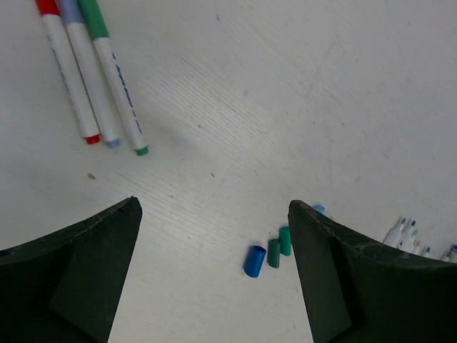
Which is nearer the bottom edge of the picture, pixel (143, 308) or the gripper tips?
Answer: pixel (143, 308)
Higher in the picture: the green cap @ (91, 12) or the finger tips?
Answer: the green cap @ (91, 12)
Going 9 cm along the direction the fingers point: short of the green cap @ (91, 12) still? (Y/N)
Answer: Y
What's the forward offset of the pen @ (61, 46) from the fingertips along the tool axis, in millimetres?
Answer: 111 mm
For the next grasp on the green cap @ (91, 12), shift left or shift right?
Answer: left
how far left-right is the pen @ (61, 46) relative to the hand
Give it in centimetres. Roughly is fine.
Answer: 11 cm left
